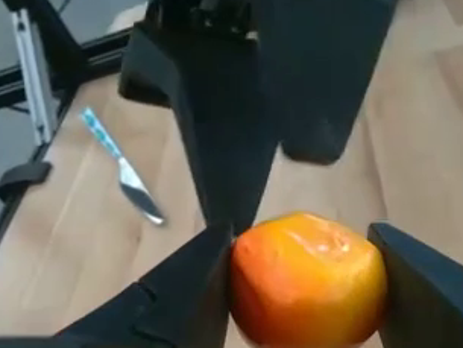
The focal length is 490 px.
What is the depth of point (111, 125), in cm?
51.4
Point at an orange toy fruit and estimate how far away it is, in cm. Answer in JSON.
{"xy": [305, 266], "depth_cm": 8.4}
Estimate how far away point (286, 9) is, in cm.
9.4
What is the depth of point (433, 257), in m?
0.09
